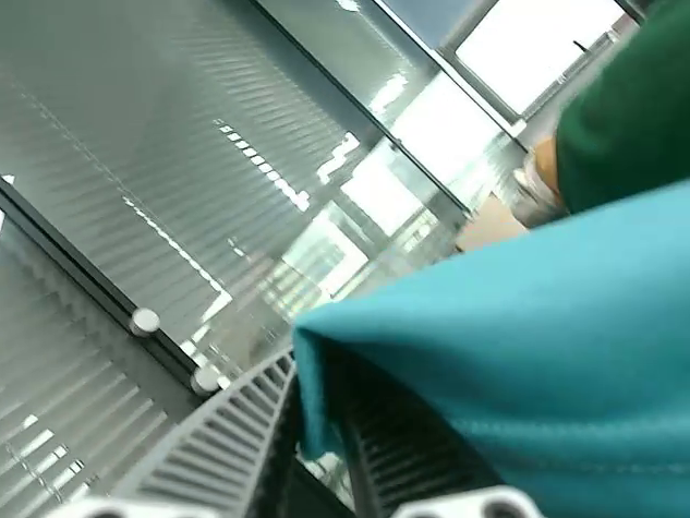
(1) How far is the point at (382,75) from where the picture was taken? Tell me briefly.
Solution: In camera coordinates, the point at (382,75) has a depth of 2.25 m.
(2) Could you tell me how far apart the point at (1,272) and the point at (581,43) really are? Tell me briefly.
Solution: The distance of the point at (1,272) from the point at (581,43) is about 2.98 m.
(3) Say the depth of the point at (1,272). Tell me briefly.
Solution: The distance between the lens and the point at (1,272) is 0.70 m.
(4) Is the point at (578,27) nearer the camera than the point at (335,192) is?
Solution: no
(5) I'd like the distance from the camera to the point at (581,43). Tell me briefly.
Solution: In camera coordinates, the point at (581,43) has a depth of 2.74 m.
